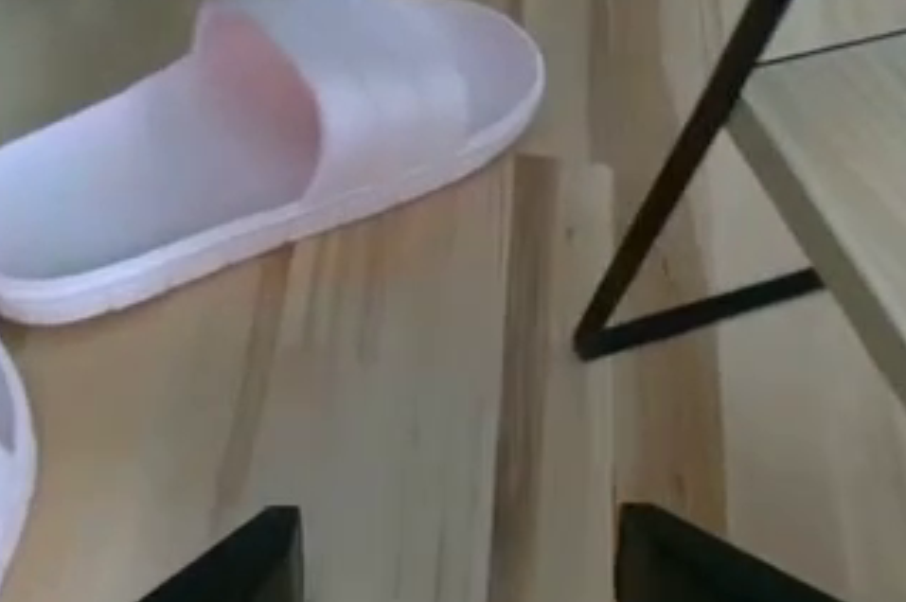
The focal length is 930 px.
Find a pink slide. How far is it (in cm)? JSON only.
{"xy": [350, 95], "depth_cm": 33.7}
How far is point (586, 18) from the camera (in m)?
0.45
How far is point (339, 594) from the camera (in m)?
0.32
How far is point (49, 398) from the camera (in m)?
0.34
